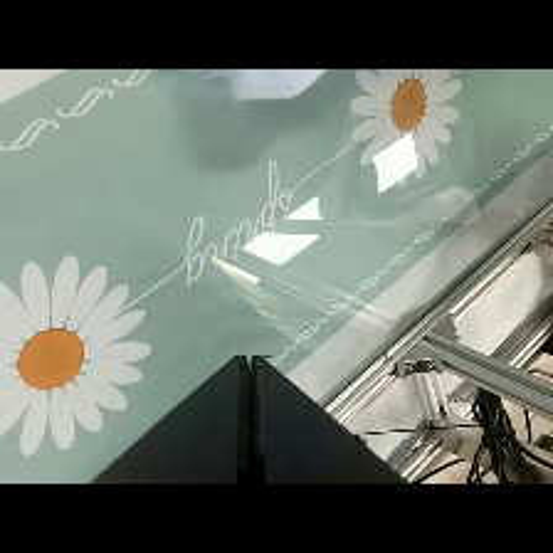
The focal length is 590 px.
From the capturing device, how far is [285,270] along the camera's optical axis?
0.429 metres

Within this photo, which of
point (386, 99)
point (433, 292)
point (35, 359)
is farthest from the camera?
point (433, 292)

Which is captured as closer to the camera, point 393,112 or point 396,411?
point 393,112

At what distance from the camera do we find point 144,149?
0.340m

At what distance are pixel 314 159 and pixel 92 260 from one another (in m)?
0.171

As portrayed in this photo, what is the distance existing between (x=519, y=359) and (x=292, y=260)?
355 millimetres

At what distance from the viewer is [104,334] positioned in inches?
14.14

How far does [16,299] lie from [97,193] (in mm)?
73

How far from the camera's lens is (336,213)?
1.453 ft

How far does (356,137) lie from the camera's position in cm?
43.3

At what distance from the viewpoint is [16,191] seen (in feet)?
1.004

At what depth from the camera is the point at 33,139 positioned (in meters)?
0.304

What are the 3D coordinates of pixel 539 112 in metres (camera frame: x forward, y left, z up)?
(0.557, -0.265, 0.163)

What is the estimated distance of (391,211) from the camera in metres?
0.477

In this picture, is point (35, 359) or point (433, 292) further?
point (433, 292)

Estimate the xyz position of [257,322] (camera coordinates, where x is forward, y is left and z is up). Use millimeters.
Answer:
(428, 0, -26)

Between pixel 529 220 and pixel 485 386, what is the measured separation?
209 millimetres

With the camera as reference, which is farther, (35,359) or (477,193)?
(477,193)

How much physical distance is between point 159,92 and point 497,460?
1.311 feet

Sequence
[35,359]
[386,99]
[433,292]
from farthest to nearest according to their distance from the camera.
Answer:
[433,292]
[386,99]
[35,359]

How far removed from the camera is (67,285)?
337mm

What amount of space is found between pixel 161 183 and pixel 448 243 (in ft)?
0.955

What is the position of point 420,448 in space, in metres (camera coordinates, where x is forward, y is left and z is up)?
(0.594, -0.164, -0.163)
